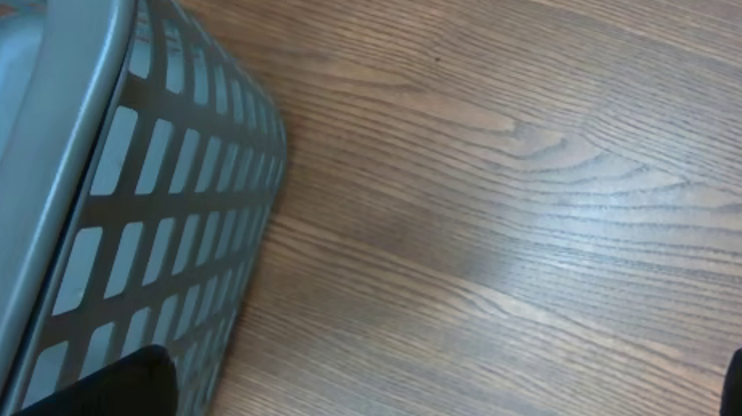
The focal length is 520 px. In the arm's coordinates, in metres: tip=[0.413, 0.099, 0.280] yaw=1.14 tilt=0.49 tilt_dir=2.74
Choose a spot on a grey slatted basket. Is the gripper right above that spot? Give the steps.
Grey slatted basket: at (108, 120)
Where the gripper would land: (448, 254)
Offset right in the image: about -0.090 m
Offset up in the image: about 0.054 m
Image right, in the arm's axes = (cos(yaw), sin(yaw)) = (cos(1.14), sin(1.14)) = (0.418, 0.909)
Image up, in the arm's axes = (-sin(yaw), cos(yaw)) = (-0.909, 0.418)
Move = offset right * image right + offset up * image up = -0.090 * (0.418, 0.909) + 0.054 * (-0.909, 0.418) = (-0.087, -0.059) m
New position = tip + move = (0.413, 0.099) + (-0.087, -0.059) = (0.326, 0.040) m
Distance to move = sqrt((-0.087)^2 + (-0.059)^2) = 0.105 m
Lined up (within 0.02 m)? 0.105 >= 0.02, so no
